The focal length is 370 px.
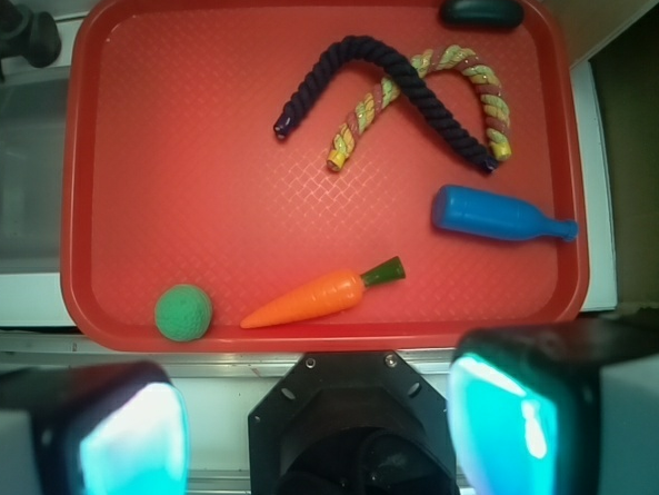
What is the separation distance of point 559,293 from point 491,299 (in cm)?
5.6

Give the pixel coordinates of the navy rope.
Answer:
(408, 75)

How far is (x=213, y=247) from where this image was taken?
28.4 centimetres

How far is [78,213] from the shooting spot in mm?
274

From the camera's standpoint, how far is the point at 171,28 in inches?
11.65

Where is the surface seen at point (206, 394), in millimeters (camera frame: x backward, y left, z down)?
(-276, 95, 113)

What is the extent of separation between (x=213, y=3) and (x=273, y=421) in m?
0.337

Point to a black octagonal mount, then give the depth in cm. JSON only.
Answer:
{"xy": [350, 422], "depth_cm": 20.5}

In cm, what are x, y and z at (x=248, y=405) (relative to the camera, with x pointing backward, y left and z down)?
(-27.7, 6.3, 12.2)

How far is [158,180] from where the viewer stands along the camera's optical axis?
0.939ft

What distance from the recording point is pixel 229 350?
0.887ft

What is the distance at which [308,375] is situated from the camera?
0.882 feet

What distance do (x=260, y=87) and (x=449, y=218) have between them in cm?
18.1

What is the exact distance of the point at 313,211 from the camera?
28.8 centimetres

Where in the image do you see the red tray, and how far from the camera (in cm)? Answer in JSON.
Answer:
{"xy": [318, 305], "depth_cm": 26.7}

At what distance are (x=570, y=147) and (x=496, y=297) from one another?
133 millimetres

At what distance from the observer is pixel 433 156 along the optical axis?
295mm

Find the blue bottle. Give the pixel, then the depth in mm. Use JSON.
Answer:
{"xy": [497, 216], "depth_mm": 266}
